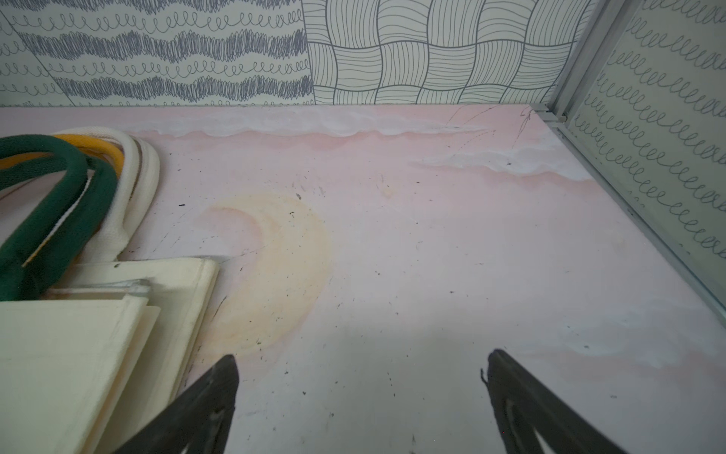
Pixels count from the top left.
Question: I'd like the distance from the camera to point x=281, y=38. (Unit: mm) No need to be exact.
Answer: 357 mm

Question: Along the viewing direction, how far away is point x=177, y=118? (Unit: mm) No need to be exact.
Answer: 362 mm

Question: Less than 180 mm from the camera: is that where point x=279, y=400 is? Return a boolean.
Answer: True

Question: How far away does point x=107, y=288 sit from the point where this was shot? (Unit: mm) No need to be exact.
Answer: 168 mm

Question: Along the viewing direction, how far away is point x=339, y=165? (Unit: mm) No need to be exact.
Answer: 289 mm

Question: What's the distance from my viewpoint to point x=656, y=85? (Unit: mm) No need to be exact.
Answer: 286 mm

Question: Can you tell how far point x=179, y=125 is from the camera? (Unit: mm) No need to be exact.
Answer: 349 mm

